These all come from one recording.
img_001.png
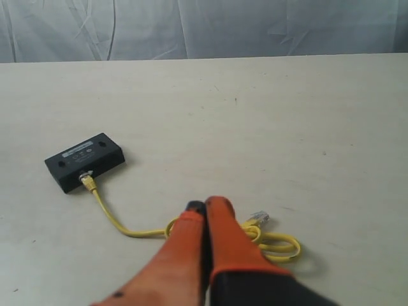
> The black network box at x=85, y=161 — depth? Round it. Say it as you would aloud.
Thirty-nine centimetres
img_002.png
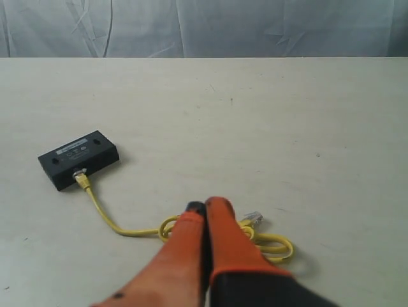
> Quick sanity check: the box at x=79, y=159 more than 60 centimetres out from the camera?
No
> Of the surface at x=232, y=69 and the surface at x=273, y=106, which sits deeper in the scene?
The surface at x=232, y=69
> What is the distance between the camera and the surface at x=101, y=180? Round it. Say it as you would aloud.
Thirty-nine centimetres
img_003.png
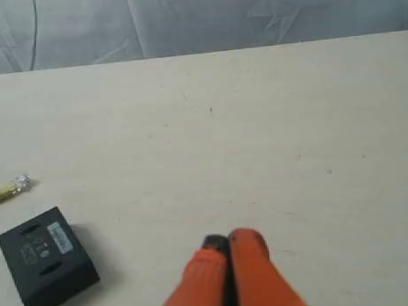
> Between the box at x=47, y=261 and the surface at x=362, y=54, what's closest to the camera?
The box at x=47, y=261
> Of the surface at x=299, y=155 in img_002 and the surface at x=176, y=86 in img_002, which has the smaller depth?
The surface at x=299, y=155 in img_002
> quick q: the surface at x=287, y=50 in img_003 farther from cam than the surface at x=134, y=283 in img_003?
Yes
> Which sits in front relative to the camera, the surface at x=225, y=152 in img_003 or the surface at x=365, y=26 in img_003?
The surface at x=225, y=152 in img_003
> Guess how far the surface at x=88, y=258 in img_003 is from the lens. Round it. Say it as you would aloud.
Thirty-four centimetres
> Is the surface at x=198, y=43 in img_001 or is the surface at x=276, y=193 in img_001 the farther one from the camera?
The surface at x=198, y=43 in img_001
